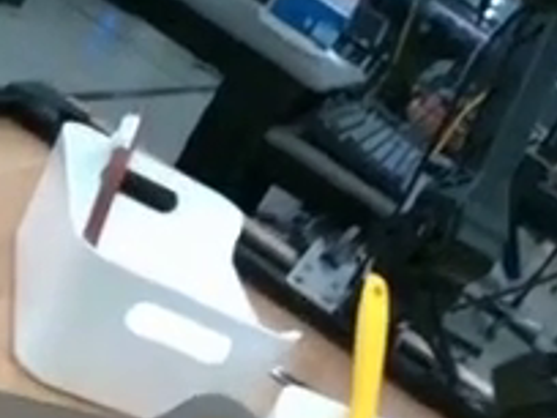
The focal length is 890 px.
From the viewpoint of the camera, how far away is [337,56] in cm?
144.4

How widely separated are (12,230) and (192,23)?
0.575m

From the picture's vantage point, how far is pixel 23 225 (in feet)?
1.880

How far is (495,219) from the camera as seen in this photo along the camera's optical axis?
727 millimetres

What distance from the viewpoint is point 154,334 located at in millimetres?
446

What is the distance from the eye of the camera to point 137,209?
619mm

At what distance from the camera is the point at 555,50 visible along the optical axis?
0.719 metres

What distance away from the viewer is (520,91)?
0.727 metres

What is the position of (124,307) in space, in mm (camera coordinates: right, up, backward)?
(-76, -49, -436)

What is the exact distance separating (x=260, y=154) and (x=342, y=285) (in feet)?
1.108

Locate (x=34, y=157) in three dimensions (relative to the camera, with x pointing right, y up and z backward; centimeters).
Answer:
(-20.1, 4.1, -73.7)

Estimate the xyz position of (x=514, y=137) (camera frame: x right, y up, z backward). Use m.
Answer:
(0.193, 0.056, -0.727)

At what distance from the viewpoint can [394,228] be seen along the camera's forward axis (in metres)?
0.768

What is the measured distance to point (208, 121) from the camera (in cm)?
114.1
